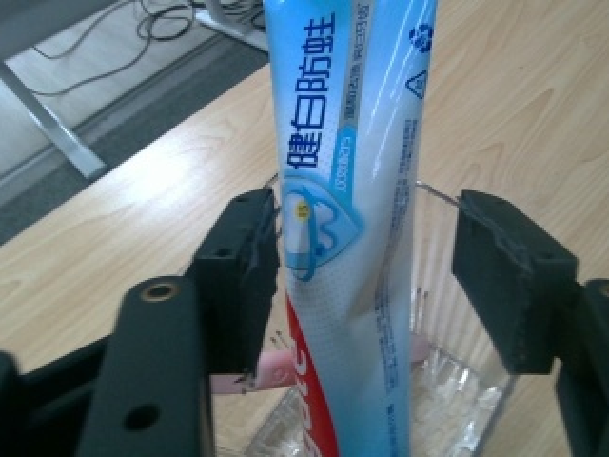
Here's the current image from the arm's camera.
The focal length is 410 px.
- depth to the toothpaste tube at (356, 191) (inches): 4
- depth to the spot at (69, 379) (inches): 3
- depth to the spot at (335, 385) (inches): 5
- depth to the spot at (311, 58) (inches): 4
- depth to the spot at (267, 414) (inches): 8
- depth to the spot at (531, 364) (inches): 3
